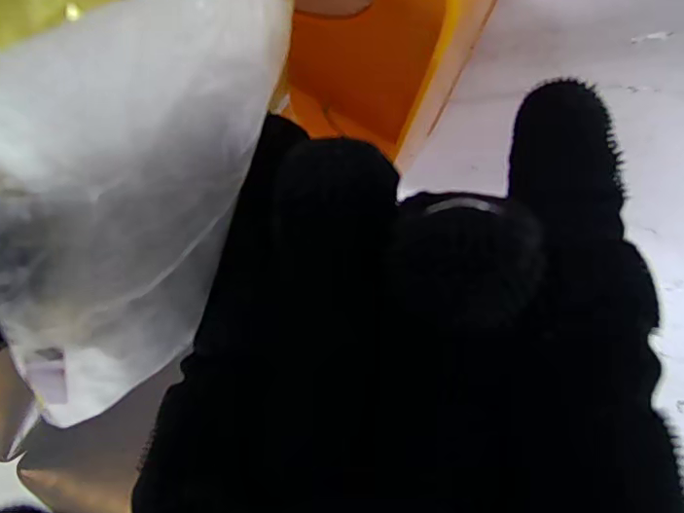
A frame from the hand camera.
box in view	Yep
closest between the spot at pixel 21,51 and the spot at pixel 320,127	The spot at pixel 21,51
sensor-to-spot at pixel 315,67 distance	7.7 in
